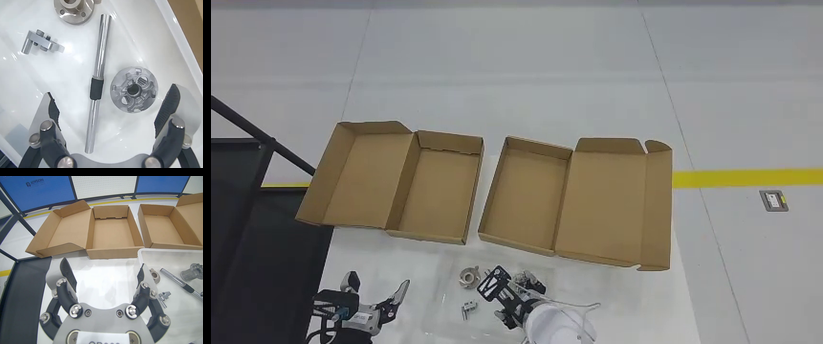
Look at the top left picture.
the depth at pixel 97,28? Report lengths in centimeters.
17.9
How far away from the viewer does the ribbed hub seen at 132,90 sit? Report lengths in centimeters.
14.7
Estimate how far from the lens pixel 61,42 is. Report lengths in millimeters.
187
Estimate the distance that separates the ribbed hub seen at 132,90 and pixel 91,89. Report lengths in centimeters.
6.9
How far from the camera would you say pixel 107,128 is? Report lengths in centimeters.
21.2
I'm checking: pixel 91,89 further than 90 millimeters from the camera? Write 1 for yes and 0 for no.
1
